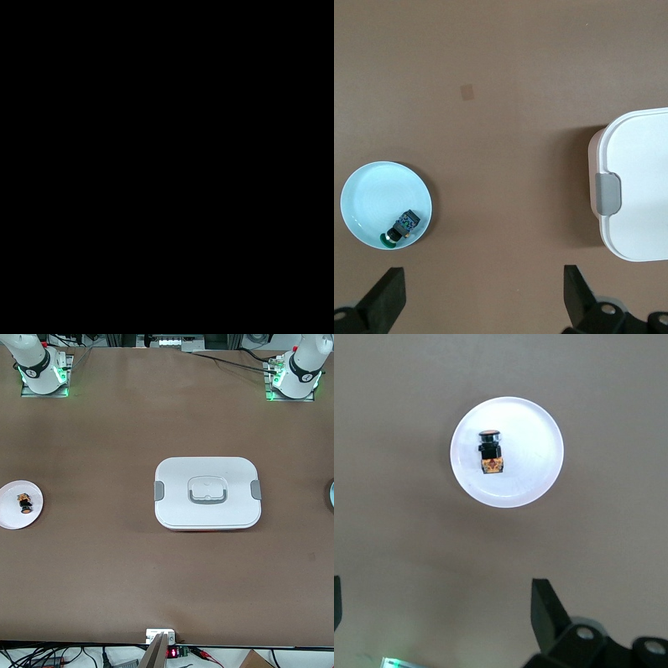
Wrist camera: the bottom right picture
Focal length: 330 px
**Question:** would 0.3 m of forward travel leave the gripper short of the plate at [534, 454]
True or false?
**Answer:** true

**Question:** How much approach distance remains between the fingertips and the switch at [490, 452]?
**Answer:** about 0.366 m

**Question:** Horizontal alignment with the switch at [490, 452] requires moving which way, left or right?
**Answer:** right

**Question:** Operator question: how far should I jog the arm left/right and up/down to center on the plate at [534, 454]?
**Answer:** 0.138 m right, then 0.038 m up

